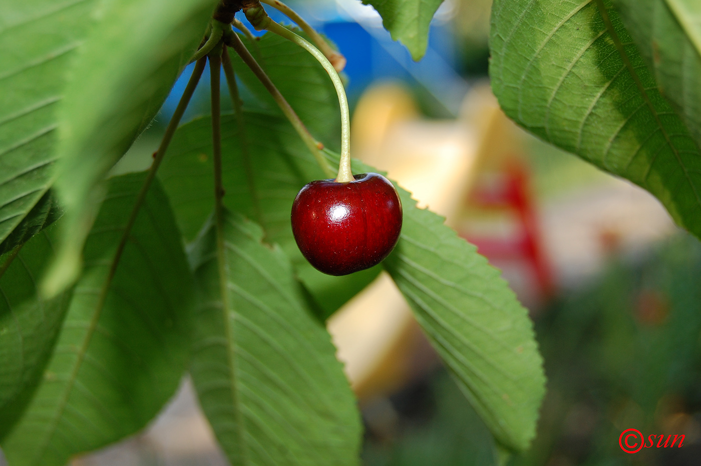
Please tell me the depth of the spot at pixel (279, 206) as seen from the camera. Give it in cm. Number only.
23.9
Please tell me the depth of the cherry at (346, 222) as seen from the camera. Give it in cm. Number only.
17.1
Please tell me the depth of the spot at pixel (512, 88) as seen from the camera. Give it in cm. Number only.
19.4
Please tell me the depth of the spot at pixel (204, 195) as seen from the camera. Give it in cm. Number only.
24.3
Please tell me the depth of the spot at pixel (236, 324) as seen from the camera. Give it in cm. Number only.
22.8
